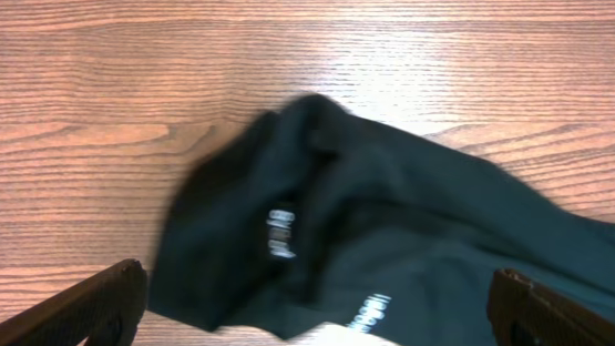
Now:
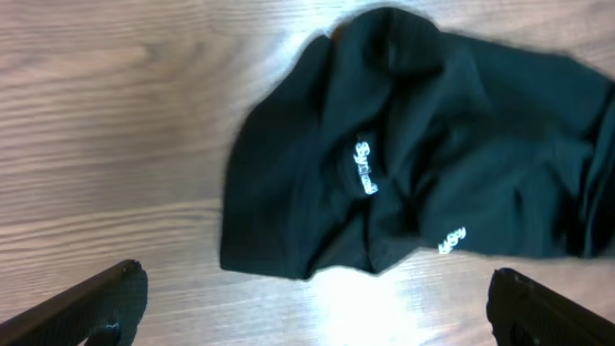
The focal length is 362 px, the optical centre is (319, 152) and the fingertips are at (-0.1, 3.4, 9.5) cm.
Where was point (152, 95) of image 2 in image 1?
[164, 165]
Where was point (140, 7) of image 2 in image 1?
[167, 93]
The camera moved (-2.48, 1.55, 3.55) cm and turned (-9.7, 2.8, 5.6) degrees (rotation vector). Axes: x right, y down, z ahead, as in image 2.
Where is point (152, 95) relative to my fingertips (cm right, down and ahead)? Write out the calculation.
Match in image 1: (164, 165)
Lens distortion: small
Corrected for the turn = (164, 165) rotated by (9.7, -2.8, -5.6) degrees = (141, 120)
Disparity in y = 120 − 95 = 25 px
Pixels from centre = 120 − 152 = -32 px
Depth = (focal length × move down − pixels from centre × move ahead) / disparity = (362 × 1.55 − (-32) × 3.55) / 25 = (561.1 − (-113.6)) / 25 = 674.7 / 25 = 27.0 cm
Right of the camera ≈ -12.6 cm
Down from the camera ≈ -4.3 cm
From the fingertips = (right, down, depth) − fingertips = (-12.6, -4.3, 27.0) − (-0.1, 3.4, 9.5) = (-12.5, -7.7, 17.5) cm
Is that point where the fingertips would close? no
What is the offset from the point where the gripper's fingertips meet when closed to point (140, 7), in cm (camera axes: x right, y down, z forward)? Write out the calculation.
Match in image 1: (167, 93)
Lens distortion: small
Corrected for the turn = (167, 93) rotated by (9.7, -2.8, -5.6) degrees = (131, 43)
Disparity in y = 43 − 7 = 36 px
Pixels from centre = 43 − 152 = -109 px
Depth = (focal length × move down − pixels from centre × move ahead) / disparity = (362 × 1.55 − (-109) × 3.55) / 36 = (561.1 − (-386.95)) / 36 = 948.05 / 36 = 26.3 cm
Right of the camera ≈ -13.2 cm
Down from the camera ≈ -10.7 cm
From the fingertips = (right, down, depth) − fingertips = (-13.2, -10.7, 26.3) − (-0.1, 3.4, 9.5) = (-13.1, -14.1, 16.8) cm
Is that point where the fingertips would close? no
